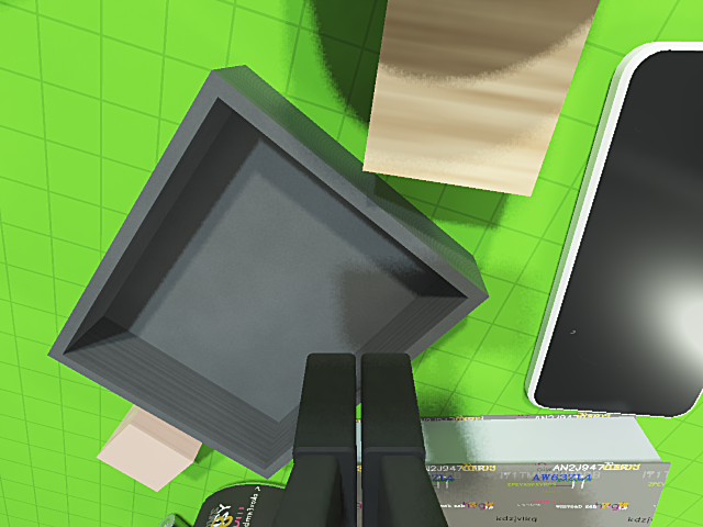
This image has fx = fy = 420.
> Depth estimate for pixel column 163, row 46, please.
[A] 138 millimeters
[B] 276 millimeters
[C] 69 millimeters
[A] 138 millimeters
> Please tell me the depth of pixel column 250, row 424 as seen from the camera.
[A] 103 millimeters
[B] 766 millimeters
[C] 392 millimeters
[D] 201 millimeters
[D] 201 millimeters
> From the camera, how far is pixel column 32, row 410?
[A] 228 millimeters
[B] 130 millimeters
[A] 228 millimeters
> Find the distance between the block near column 148, row 449 and pixel column 57, row 374.
[A] 72 millimeters
[B] 51 millimeters
[A] 72 millimeters
> what depth is the phone near column 633, row 251 at
[A] 149 millimeters
[B] 217 millimeters
[A] 149 millimeters
> Compute the depth of the block near column 148, row 449 in camera coordinates.
[A] 91 millimeters
[B] 185 millimeters
[C] 22 millimeters
[D] 45 millimeters
[B] 185 millimeters
> From the viewpoint of this shot, is the tray near column 258, row 275 under 90 millimeters away?
[A] No
[B] Yes
[A] No
